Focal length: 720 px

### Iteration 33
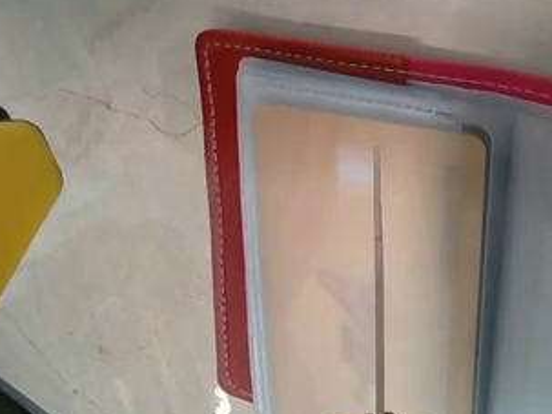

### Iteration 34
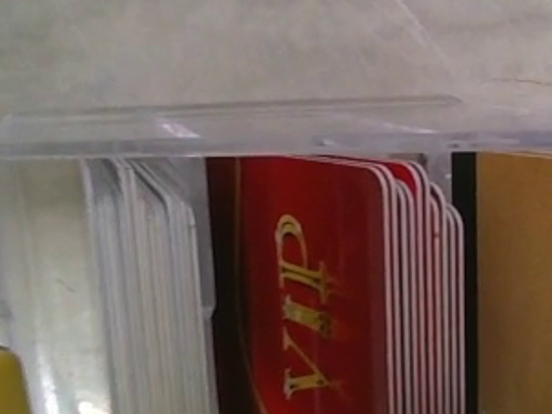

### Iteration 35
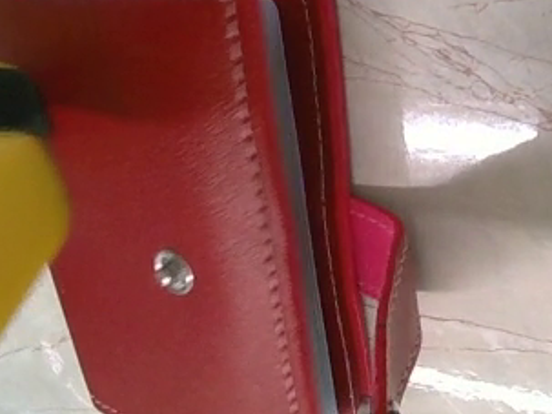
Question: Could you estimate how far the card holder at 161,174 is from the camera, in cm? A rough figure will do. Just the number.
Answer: 12

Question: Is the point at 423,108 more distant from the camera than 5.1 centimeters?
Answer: Yes.

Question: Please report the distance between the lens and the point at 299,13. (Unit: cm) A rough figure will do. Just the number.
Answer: 11

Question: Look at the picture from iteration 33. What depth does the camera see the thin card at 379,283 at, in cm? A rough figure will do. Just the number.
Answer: 16

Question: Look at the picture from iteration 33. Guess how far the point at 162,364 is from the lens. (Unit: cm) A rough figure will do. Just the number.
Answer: 25

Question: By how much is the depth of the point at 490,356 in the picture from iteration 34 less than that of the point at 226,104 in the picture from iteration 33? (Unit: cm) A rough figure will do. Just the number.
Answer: 8

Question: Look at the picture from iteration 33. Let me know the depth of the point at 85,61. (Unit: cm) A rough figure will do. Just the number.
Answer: 22

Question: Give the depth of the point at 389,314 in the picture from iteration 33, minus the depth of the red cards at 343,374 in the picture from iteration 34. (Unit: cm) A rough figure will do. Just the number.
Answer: 7

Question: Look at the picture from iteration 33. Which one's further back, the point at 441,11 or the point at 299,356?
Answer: point at 299,356

